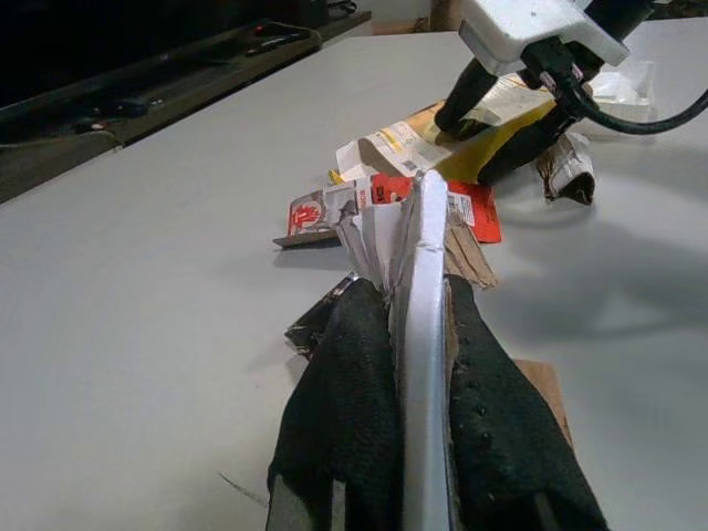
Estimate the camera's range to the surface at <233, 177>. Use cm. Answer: 44.7
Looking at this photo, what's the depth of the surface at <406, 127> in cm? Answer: 34.5
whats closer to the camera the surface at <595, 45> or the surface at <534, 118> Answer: surface at <595, 45>
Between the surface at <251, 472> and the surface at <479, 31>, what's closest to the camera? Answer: surface at <251, 472>
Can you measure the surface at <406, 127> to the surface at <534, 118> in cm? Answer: 9.5
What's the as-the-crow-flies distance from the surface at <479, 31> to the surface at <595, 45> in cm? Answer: 6.8
